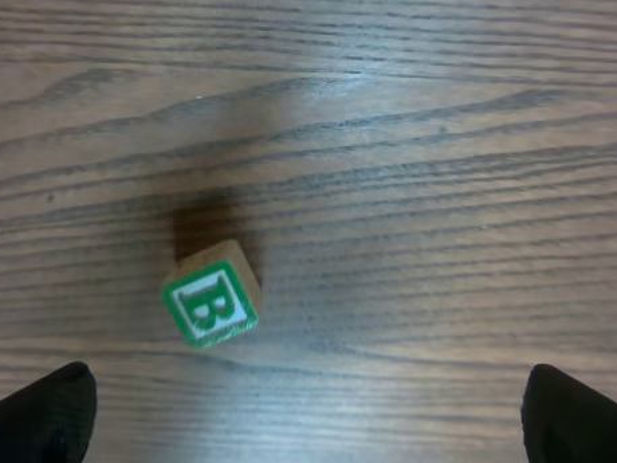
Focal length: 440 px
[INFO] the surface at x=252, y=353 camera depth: 8.0 in
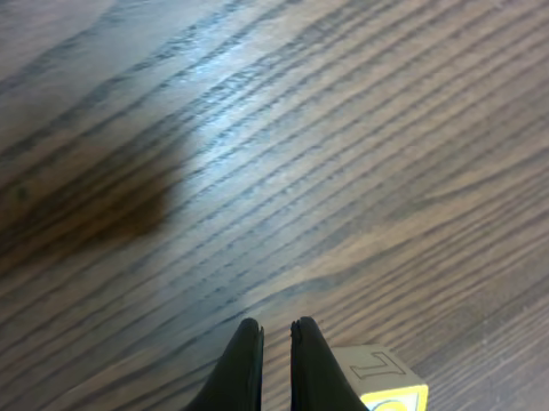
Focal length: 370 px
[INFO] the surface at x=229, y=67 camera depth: 4.8 in
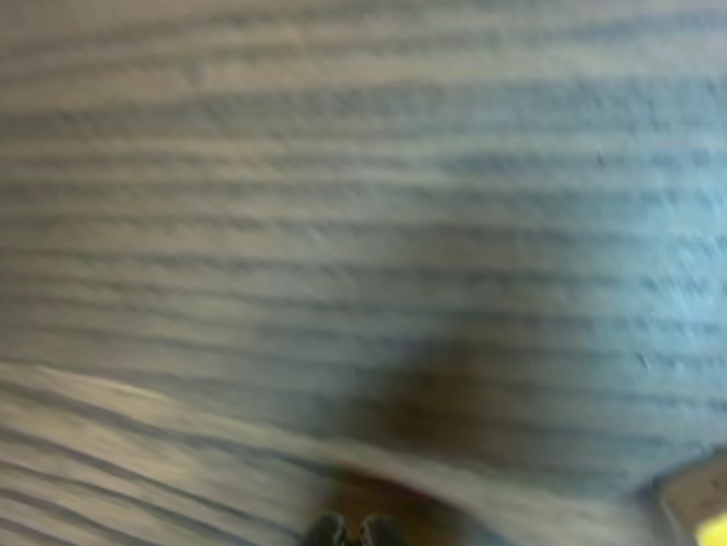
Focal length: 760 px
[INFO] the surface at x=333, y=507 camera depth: 5.5 in
